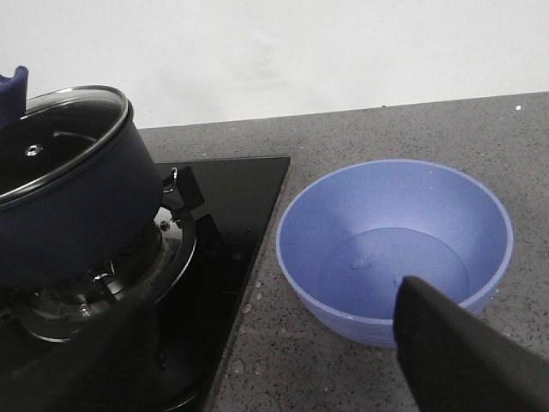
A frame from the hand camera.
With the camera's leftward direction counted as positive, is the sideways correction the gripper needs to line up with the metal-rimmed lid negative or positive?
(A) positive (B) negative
(A)
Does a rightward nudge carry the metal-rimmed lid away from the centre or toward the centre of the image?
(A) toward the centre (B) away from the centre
(A)
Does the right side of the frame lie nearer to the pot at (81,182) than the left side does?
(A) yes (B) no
(B)
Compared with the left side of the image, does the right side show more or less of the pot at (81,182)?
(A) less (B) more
(A)
